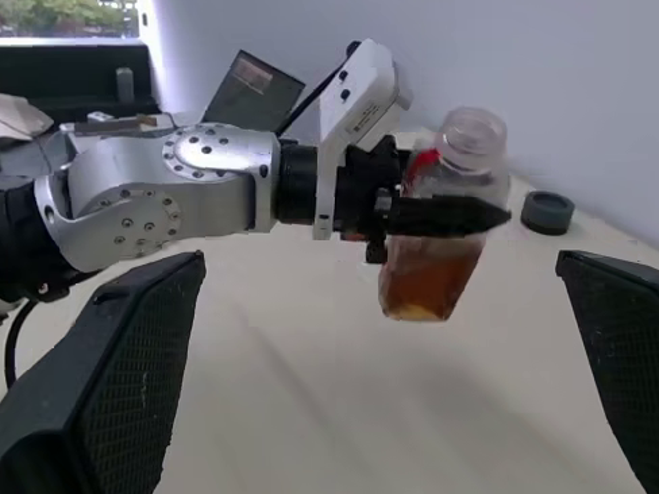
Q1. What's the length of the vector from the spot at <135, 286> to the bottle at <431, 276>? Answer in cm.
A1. roughly 27.9 cm

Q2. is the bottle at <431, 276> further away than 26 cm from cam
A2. yes

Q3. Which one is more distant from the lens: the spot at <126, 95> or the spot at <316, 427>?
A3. The spot at <126, 95>, by depth.

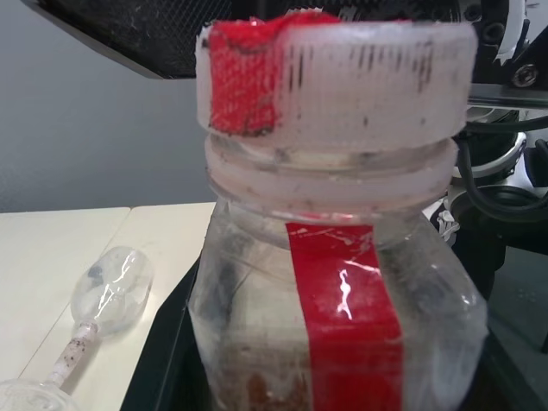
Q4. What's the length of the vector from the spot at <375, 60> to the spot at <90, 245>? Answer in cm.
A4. roughly 54.6 cm

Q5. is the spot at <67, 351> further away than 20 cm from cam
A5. yes

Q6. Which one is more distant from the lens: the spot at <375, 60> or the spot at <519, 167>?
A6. The spot at <519, 167>, by depth.

